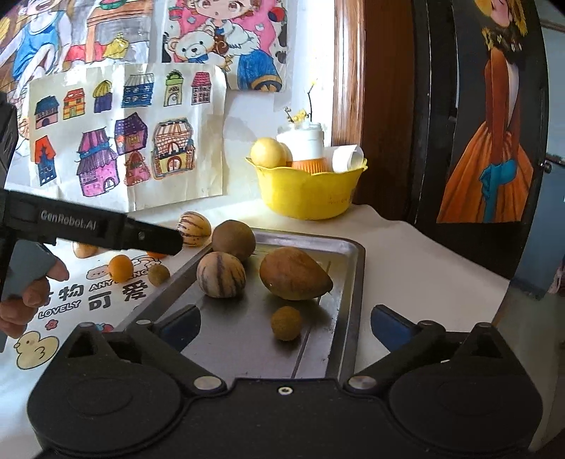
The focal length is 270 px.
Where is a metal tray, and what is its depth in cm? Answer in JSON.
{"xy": [234, 345], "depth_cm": 21.1}
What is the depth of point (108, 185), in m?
0.364
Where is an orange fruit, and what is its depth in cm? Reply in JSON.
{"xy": [120, 267], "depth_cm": 27.0}
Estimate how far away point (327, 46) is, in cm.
44.4
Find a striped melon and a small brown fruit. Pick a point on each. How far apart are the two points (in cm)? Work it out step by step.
Striped melon: at (220, 274), depth ≈ 25.1 cm
Small brown fruit: at (285, 321), depth ≈ 21.0 cm
Offset across the image ≈ 7.1 cm
Depth offset = 25.1 − 21.0 = 4.1 cm
Straight-line distance = √(offset across the image² + depth offset²) = √(7.1² + 4.1²) = 8.2 cm
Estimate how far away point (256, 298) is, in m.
0.267
